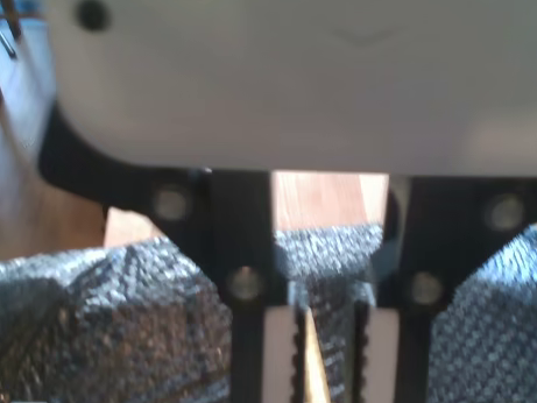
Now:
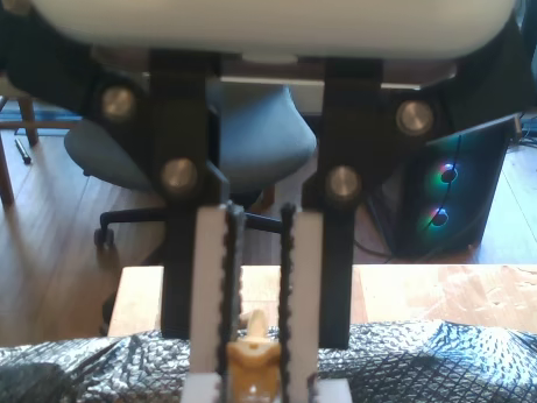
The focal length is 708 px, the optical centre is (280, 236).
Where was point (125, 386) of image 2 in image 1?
[123, 298]
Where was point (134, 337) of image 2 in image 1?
[130, 247]
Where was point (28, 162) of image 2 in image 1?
[13, 57]
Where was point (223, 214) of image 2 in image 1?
moved
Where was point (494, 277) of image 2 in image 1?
hidden
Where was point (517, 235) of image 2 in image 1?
hidden
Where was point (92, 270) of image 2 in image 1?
hidden
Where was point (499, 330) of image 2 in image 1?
hidden
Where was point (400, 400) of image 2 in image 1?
hidden
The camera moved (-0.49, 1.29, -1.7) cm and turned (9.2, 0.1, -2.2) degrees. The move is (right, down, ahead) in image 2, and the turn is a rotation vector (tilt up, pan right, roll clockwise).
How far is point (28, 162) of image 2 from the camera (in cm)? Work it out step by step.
Same point in image 1: (13, 57)
Lens distortion: small
Without the rotation = (13, 57) rotated by (-9.2, -0.1, 2.2) degrees = (24, 164)
Disparity in x = 24 - 28 = -4 px, too small to triangulate
Depth by eye ~ 210.3 cm
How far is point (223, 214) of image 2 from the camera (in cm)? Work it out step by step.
Same point in image 1: it moved, so can't triangulate
Depth by eye ~ 14.2 cm
